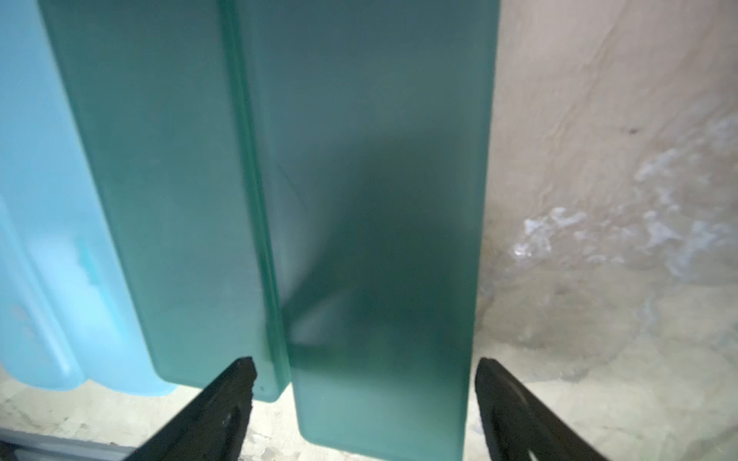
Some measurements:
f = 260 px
Prompt: If I'm looking through this camera, how far away is the point at x=212, y=138?
Response: approx. 3.6 in

Prompt: Tell me the distance from the viewpoint to the point at x=616, y=324.
Response: approx. 3.9 in

Prompt: distance camera the point at x=162, y=190
Response: approx. 4.0 in

Prompt: Who's closer to the camera, the point at x=110, y=196 or the point at x=215, y=25?
Response: the point at x=215, y=25

